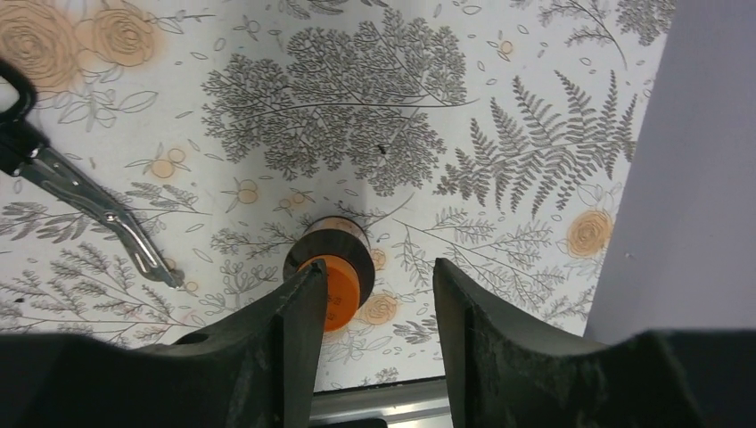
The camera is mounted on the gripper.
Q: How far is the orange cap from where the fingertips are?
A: 36 millimeters
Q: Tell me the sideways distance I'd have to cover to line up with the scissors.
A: left: 180 millimeters
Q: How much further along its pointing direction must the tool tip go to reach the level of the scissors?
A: 67 millimeters
